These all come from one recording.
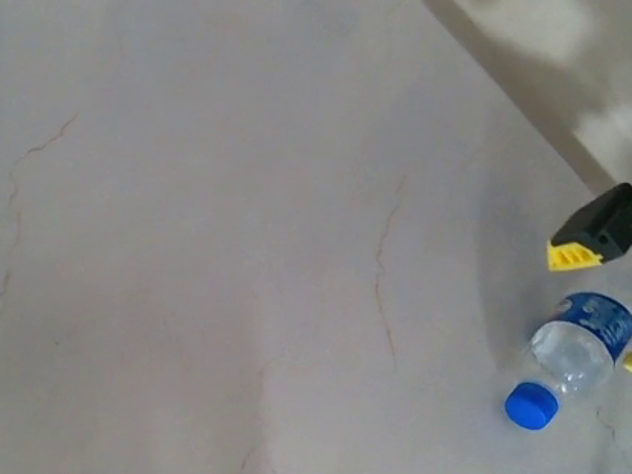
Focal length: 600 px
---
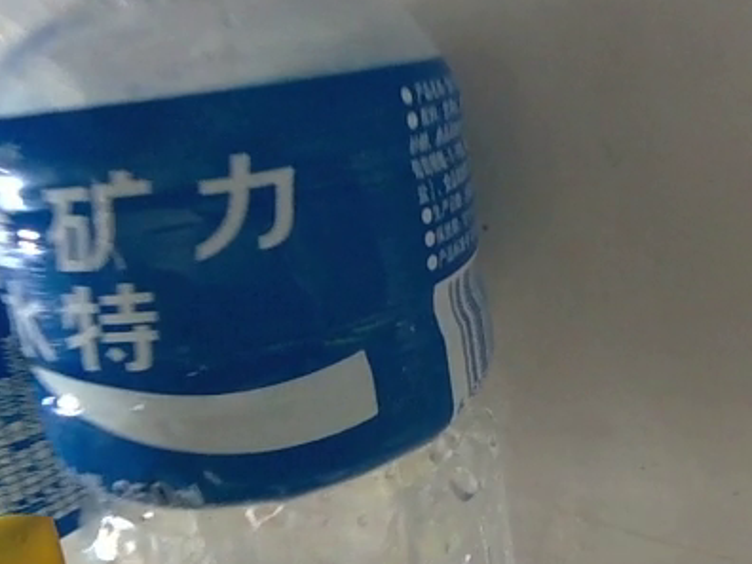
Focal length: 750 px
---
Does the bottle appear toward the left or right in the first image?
Right

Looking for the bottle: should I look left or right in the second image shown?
Left

